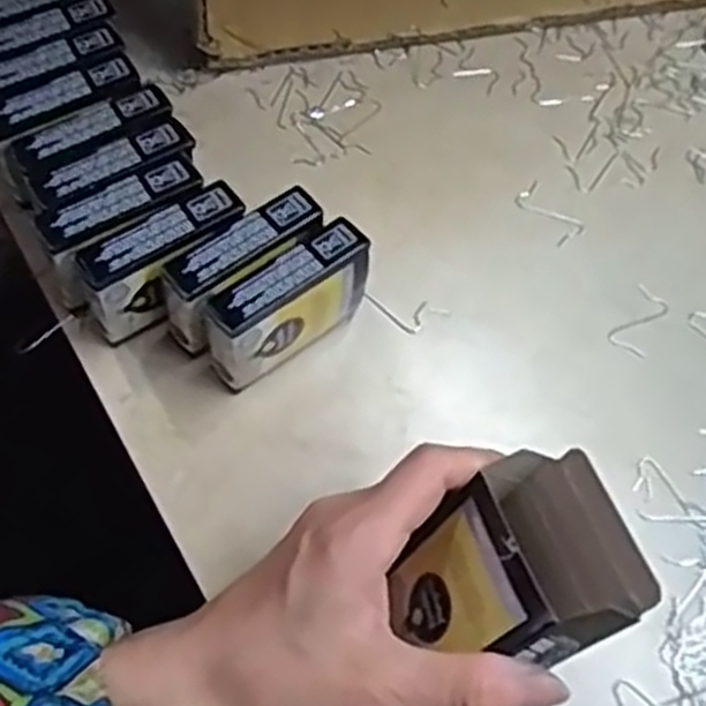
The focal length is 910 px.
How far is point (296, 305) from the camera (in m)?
0.379
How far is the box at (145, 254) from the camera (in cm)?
40.1
